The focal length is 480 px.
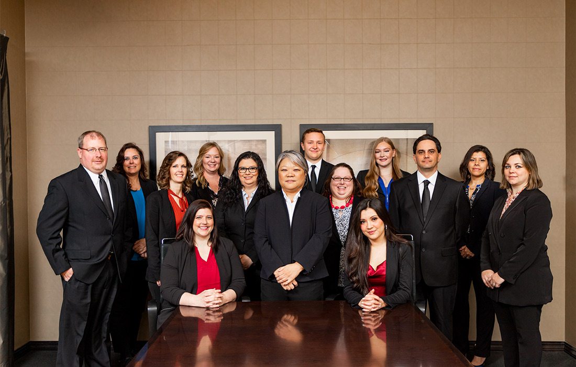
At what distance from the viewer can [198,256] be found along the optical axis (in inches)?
119

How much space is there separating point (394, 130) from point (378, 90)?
40 centimetres

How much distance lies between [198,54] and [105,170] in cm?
153

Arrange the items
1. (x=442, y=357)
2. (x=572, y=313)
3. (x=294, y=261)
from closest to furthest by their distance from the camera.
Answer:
1. (x=442, y=357)
2. (x=294, y=261)
3. (x=572, y=313)

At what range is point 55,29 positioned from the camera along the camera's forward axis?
4391 mm

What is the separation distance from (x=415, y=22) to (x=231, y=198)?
2.36 meters

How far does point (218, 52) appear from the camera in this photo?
441 centimetres

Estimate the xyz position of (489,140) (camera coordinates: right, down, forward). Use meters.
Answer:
(1.84, -0.39, 4.40)

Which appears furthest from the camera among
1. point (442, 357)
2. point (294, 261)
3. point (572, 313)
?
point (572, 313)

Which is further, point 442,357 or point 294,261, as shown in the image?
point 294,261

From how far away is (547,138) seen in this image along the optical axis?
437 cm

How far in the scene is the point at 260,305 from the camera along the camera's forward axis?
264 cm

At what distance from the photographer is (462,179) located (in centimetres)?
399

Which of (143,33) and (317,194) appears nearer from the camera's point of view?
(317,194)

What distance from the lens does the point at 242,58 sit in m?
4.42

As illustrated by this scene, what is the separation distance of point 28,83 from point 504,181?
4.09m

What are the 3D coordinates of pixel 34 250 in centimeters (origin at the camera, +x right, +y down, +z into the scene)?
(-232, 62, 441)

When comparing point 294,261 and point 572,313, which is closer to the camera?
point 294,261

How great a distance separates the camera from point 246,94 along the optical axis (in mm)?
4426

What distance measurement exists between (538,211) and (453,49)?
1906 millimetres

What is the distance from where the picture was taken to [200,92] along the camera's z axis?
443cm

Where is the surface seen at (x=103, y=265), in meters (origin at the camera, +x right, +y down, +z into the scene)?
(-1.28, 0.57, 3.35)

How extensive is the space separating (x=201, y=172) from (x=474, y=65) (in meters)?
2.63
